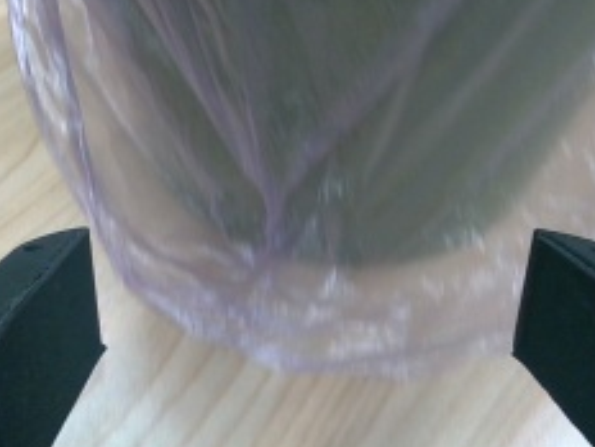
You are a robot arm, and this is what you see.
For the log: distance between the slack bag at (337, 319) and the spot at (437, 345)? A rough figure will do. 3cm
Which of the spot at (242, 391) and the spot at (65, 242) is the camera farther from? the spot at (242, 391)
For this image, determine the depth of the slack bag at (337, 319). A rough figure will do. 17cm
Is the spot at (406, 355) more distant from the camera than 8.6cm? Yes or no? yes
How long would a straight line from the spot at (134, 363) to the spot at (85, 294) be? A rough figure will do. 9cm
